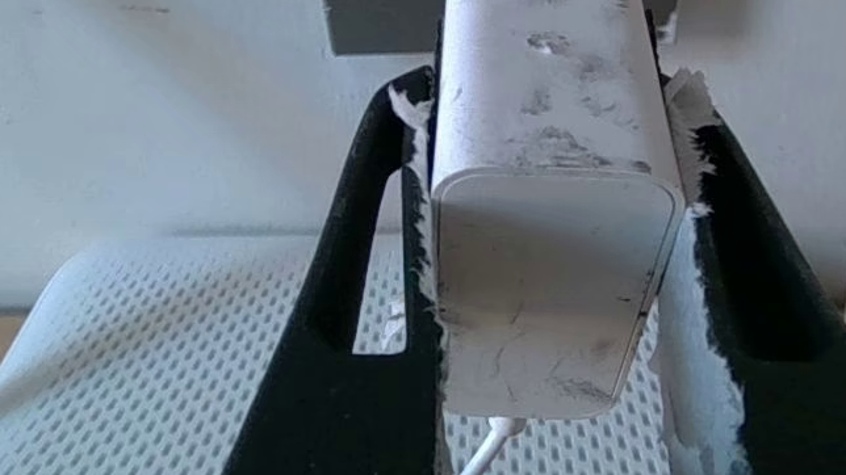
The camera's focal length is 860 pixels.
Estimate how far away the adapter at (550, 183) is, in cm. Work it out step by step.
Actual size ≈ 2.8 cm
Opposite edges: (434, 183), (679, 183)
Size in pixels = 679 - 434 = 245 px
Distance from the camera = focal length × actual size / size in pixels = 860 × 2.8 / 245 = 9.8 cm
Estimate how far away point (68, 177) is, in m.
0.269
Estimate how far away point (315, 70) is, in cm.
24.4
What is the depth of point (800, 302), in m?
0.090
